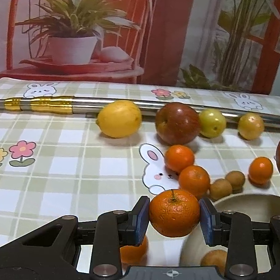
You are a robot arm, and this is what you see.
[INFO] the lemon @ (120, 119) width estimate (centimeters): 6.2
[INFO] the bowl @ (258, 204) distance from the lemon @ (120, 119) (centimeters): 20.7
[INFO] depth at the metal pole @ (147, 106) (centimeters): 37.4
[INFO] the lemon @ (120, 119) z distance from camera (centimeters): 30.3
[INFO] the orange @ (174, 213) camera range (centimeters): 13.2
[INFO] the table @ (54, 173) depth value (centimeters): 25.6
